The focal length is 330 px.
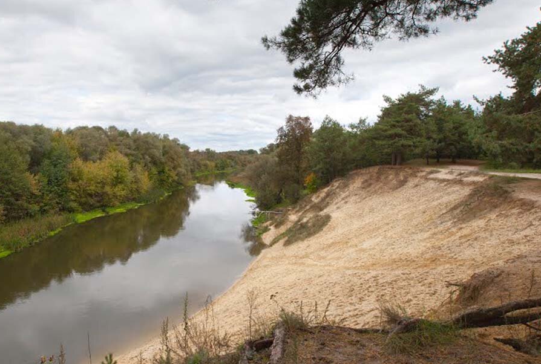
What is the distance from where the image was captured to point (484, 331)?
188 inches

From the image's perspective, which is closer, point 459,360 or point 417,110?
point 459,360

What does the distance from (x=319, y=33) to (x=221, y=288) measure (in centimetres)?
1412

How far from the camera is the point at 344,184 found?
29.3m

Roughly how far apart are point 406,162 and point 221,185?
51.2 metres

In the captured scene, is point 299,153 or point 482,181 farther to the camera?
point 299,153

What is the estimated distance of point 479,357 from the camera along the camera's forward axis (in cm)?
360

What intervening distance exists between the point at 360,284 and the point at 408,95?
24.2 m

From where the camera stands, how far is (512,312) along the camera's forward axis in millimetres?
4854

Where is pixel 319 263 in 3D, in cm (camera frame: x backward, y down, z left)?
(-1492, 359, -212)

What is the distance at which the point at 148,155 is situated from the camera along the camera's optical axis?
6011 centimetres

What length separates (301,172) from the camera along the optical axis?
3590cm

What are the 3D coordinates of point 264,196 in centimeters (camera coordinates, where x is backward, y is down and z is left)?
(-3642, 151, 75)

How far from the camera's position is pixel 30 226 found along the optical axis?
26925mm

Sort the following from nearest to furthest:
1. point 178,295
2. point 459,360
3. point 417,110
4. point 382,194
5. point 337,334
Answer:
1. point 459,360
2. point 337,334
3. point 178,295
4. point 382,194
5. point 417,110

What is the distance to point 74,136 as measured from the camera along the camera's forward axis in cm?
4834

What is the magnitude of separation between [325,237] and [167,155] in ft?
172

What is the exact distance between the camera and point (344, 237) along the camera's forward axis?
18221 mm

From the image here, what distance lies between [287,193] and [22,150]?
29.6 m

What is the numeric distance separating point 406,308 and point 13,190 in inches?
1327

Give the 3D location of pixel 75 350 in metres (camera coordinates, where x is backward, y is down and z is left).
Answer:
(-11.33, 5.96, 6.94)

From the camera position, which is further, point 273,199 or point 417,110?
point 273,199

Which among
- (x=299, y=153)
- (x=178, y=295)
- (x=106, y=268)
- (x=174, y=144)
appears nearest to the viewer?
(x=178, y=295)
